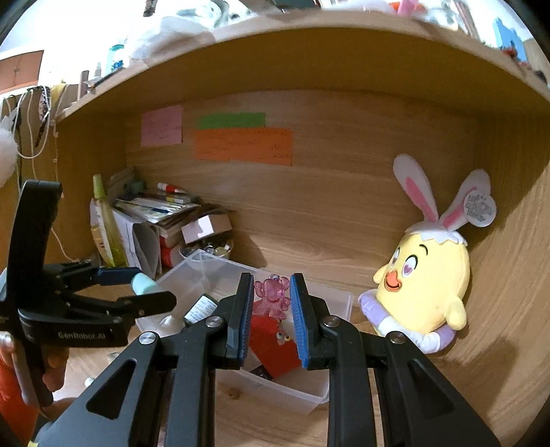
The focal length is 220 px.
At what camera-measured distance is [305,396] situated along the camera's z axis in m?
0.144

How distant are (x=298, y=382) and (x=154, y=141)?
1.787 ft

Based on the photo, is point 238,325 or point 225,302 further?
point 225,302

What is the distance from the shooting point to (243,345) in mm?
68

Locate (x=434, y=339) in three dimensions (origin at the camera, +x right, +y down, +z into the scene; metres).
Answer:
(0.190, 0.135, 0.177)

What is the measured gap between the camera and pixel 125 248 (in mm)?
368

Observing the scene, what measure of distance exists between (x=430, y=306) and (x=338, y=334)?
0.211 m

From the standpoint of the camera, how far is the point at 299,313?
86mm

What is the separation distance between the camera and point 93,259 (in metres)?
0.398

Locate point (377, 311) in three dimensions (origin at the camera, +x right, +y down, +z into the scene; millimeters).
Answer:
(130, 109, 235)

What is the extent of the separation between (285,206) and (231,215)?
116mm

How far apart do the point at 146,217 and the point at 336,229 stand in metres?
0.336

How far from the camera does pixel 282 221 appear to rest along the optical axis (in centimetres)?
39.8

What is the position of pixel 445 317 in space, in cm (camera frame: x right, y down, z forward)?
(20.6, 11.1, 18.2)

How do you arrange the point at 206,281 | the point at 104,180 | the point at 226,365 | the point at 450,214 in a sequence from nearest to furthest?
the point at 226,365 → the point at 450,214 → the point at 206,281 → the point at 104,180

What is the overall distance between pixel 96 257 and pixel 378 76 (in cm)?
65.5

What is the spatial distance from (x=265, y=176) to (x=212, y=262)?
0.570 feet

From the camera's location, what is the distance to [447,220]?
0.224m

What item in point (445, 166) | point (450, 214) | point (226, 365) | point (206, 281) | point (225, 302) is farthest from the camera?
point (206, 281)

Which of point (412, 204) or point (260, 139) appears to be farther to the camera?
point (260, 139)

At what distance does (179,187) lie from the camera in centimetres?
45.2

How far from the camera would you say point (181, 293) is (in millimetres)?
314

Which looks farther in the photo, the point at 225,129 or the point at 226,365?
the point at 225,129
